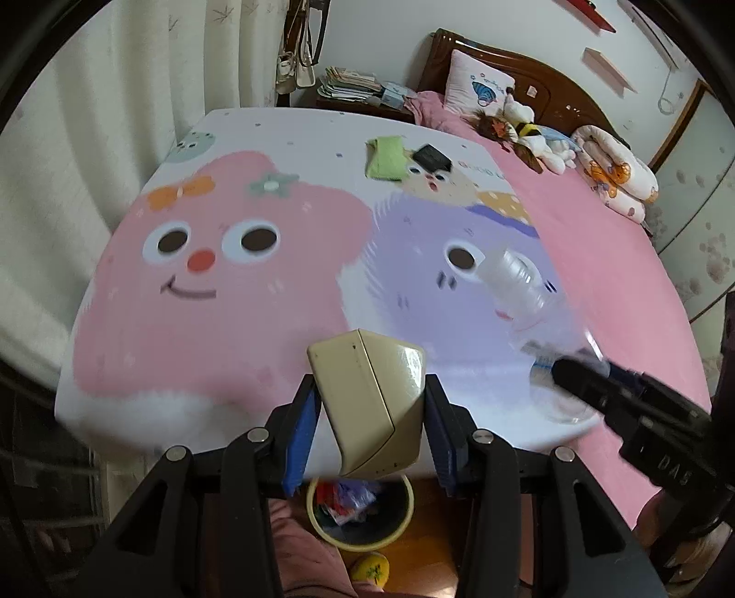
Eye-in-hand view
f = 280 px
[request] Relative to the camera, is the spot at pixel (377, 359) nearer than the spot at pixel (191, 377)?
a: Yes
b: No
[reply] a: Yes
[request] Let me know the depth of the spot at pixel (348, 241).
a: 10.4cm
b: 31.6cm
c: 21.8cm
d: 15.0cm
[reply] b: 31.6cm
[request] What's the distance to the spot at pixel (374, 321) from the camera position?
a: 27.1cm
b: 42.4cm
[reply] a: 27.1cm
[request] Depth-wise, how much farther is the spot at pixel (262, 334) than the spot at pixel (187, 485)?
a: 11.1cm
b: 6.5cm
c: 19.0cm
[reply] c: 19.0cm
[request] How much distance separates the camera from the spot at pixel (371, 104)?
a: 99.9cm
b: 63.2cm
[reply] a: 99.9cm
